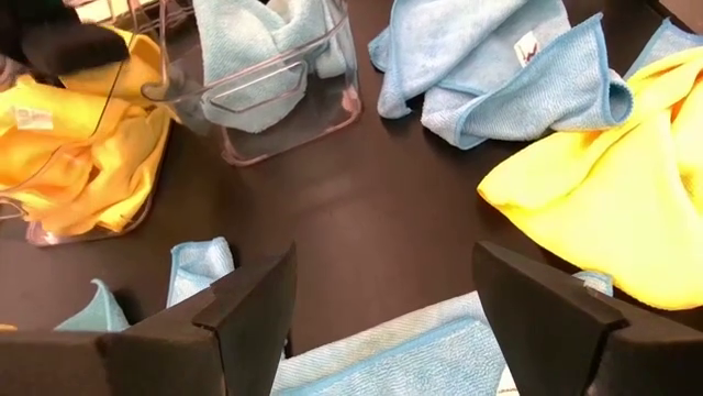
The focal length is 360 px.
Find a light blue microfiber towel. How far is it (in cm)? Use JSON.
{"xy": [249, 29], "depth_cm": 29.4}
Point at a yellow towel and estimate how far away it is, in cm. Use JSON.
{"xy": [597, 190], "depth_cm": 23.4}
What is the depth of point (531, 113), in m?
0.27
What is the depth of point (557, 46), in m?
0.26
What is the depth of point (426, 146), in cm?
31.3
